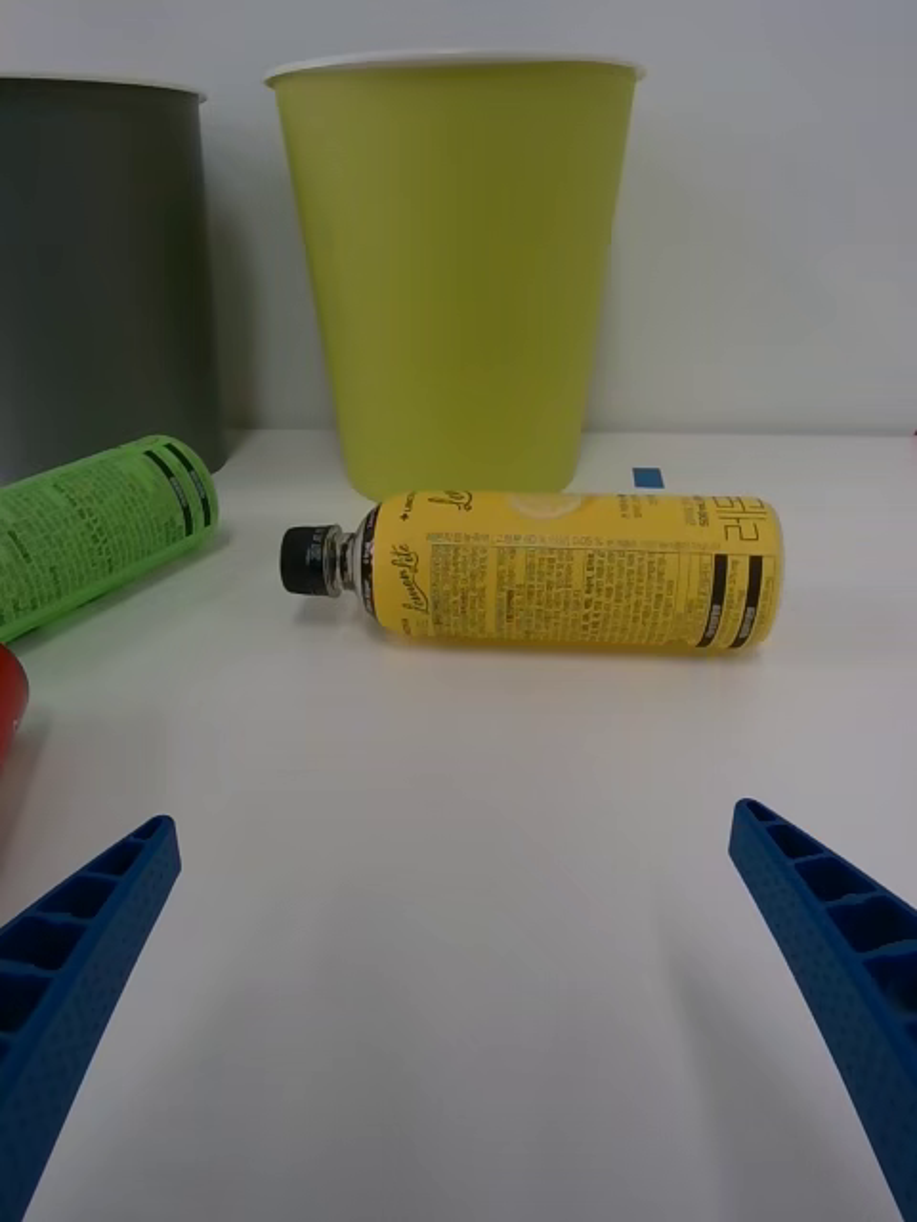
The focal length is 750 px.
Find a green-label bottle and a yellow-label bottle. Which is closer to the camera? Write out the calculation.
Green-label bottle: pixel (94, 531), depth ≈ 34.4 cm
Yellow-label bottle: pixel (553, 568), depth ≈ 29.6 cm
Compare the depths: 29.6 < 34.4
Closer to the camera: yellow-label bottle
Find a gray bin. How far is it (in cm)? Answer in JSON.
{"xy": [106, 268], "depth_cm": 42.2}
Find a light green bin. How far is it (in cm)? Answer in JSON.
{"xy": [461, 268], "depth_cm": 38.2}
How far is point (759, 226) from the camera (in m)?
0.522
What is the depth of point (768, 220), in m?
0.520
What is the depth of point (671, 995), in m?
0.191
